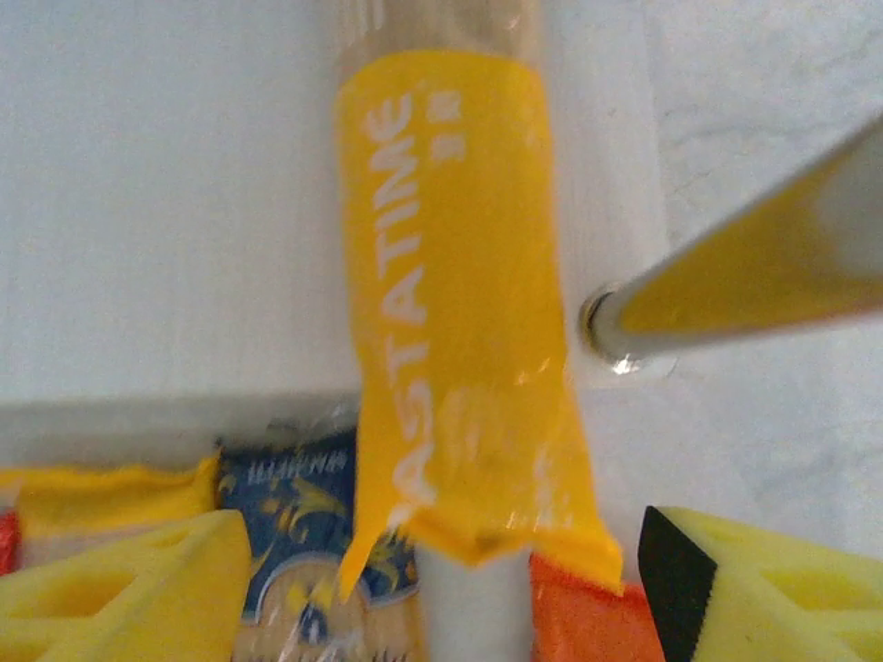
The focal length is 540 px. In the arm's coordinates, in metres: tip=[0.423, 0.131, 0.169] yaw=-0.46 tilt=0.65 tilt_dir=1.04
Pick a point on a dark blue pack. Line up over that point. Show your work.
Dark blue pack: at (297, 504)
Going straight down, the gripper lands at: (432, 503)
Offset right in the image ≈ -0.050 m
Offset up in the image ≈ -0.008 m
Image right, in the arm's axes = (cos(yaw), sin(yaw)) = (cos(-0.46), sin(-0.46)) = (0.896, -0.444)
Image up, in the arm's axes = (-sin(yaw), cos(yaw)) = (0.444, 0.896)
Move = offset right * image right + offset up * image up = -0.050 * (0.896, -0.444) + (-0.008) * (0.444, 0.896) = (-0.048, 0.015) m
Goal = tip + move = (0.423, 0.131) + (-0.048, 0.015) = (0.375, 0.146) m
Distance to move = sqrt((-0.048)^2 + 0.015^2) = 0.050 m
Lined up to begin with (within 0.02 m)? 0.050 >= 0.02, so no
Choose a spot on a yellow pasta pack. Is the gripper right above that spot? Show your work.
Yellow pasta pack: at (455, 276)
Going straight down, the gripper lands at: (432, 503)
Offset right in the image ≈ 0.007 m
Offset up in the image ≈ 0.063 m
Image right, in the arm's axes = (cos(yaw), sin(yaw)) = (cos(-0.46), sin(-0.46)) = (0.896, -0.444)
Image up, in the arm's axes = (-sin(yaw), cos(yaw)) = (0.444, 0.896)
Move = offset right * image right + offset up * image up = 0.007 * (0.896, -0.444) + 0.063 * (0.444, 0.896) = (0.034, 0.053) m
Goal = tip + move = (0.423, 0.131) + (0.034, 0.053) = (0.457, 0.184) m
Distance to move = sqrt(0.034^2 + 0.053^2) = 0.063 m
Lined up (within 0.02 m)? 0.063 >= 0.02, so no
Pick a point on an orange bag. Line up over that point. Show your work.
Orange bag: at (580, 622)
Going straight down, the gripper lands at: (432, 503)
Offset right in the image ≈ 0.059 m
Offset up in the image ≈ -0.052 m
Image right, in the arm's axes = (cos(yaw), sin(yaw)) = (cos(-0.46), sin(-0.46)) = (0.896, -0.444)
Image up, in the arm's axes = (-sin(yaw), cos(yaw)) = (0.444, 0.896)
Move = offset right * image right + offset up * image up = 0.059 * (0.896, -0.444) + (-0.052) * (0.444, 0.896) = (0.030, -0.073) m
Goal = tip + move = (0.423, 0.131) + (0.030, -0.073) = (0.453, 0.058) m
Distance to move = sqrt(0.030^2 + (-0.073)^2) = 0.079 m
Lined up to begin with (within 0.02 m)? 0.079 >= 0.02, so no
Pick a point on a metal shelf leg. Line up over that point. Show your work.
Metal shelf leg: at (745, 276)
Going straight down, the gripper lands at: (432, 503)
Offset right in the image ≈ 0.062 m
Offset up in the image ≈ 0.049 m
Image right, in the arm's axes = (cos(yaw), sin(yaw)) = (cos(-0.46), sin(-0.46)) = (0.896, -0.444)
Image up, in the arm's axes = (-sin(yaw), cos(yaw)) = (0.444, 0.896)
Move = offset right * image right + offset up * image up = 0.062 * (0.896, -0.444) + 0.049 * (0.444, 0.896) = (0.077, 0.016) m
Goal = tip + move = (0.423, 0.131) + (0.077, 0.016) = (0.500, 0.147) m
Distance to move = sqrt(0.077^2 + 0.016^2) = 0.079 m
Lined up to begin with (within 0.02 m)? 0.079 >= 0.02, so no
